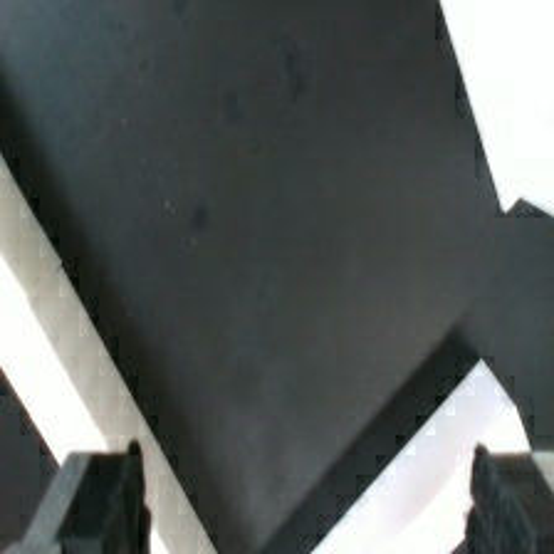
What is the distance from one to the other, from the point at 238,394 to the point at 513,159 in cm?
14.6

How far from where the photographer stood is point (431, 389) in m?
0.208

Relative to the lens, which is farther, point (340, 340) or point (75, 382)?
point (340, 340)

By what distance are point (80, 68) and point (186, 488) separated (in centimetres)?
12.8

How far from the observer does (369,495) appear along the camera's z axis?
0.213 meters

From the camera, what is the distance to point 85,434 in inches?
6.67

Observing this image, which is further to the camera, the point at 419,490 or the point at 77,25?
the point at 419,490

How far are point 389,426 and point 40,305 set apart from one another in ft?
0.559

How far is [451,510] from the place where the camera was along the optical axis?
186 mm

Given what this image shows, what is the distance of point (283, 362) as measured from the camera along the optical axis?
0.663ft

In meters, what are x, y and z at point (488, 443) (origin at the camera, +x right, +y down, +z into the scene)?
(0.097, 0.045, 0.183)

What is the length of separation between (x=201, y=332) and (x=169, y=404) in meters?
0.028

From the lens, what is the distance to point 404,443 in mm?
212

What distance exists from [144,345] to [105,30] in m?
0.084

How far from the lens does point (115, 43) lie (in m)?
0.174

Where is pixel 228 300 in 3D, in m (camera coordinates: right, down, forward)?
(-0.026, 0.008, 0.195)

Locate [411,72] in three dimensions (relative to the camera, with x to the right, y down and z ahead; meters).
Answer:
(0.061, -0.052, 0.182)

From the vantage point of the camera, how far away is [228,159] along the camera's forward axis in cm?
18.4

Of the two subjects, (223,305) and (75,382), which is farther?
(223,305)

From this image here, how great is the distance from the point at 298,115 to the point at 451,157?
75 millimetres

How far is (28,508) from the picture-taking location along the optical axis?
208mm
